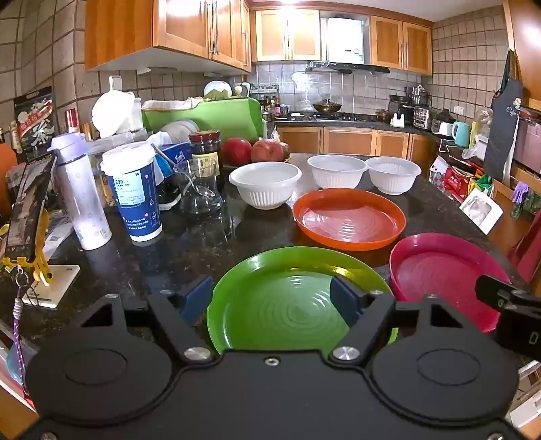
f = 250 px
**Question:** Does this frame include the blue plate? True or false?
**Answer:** False.

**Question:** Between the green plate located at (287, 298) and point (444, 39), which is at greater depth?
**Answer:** point (444, 39)

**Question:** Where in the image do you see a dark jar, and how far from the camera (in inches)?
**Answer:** (205, 149), 19.6 in

